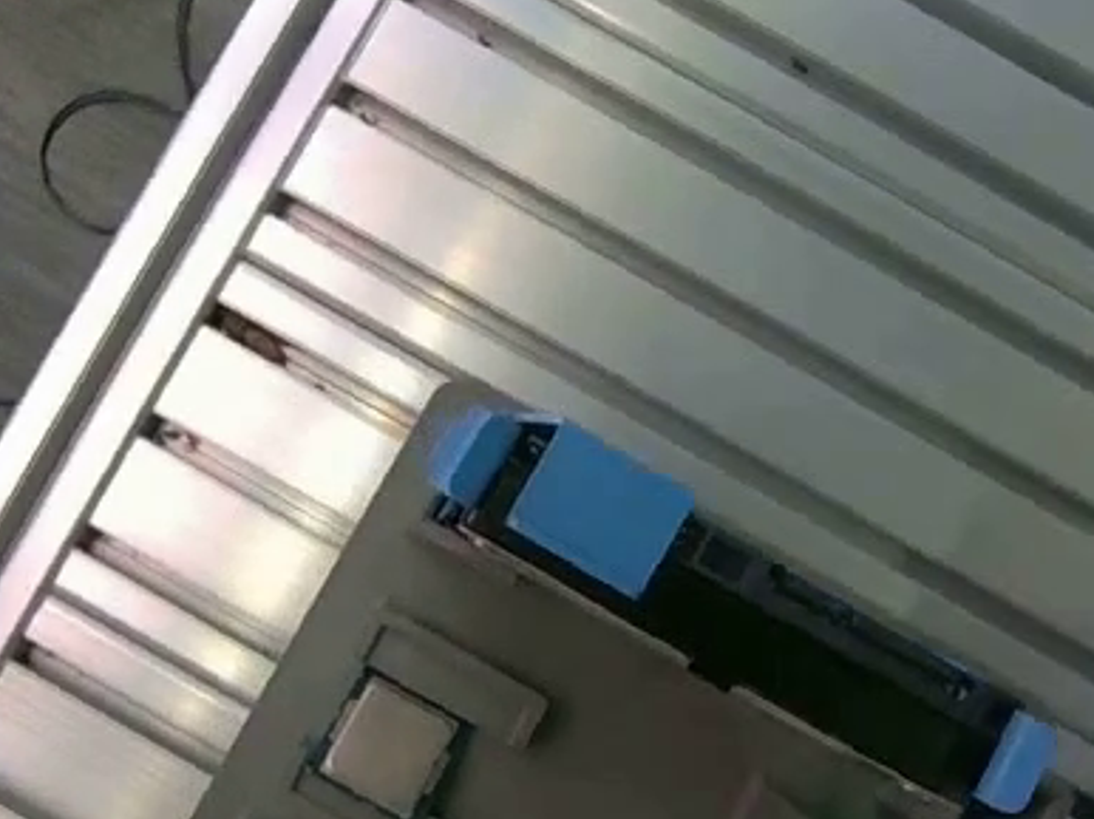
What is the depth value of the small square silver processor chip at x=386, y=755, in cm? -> 32.8 centimetres
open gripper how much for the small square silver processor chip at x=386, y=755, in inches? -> 1.3 inches
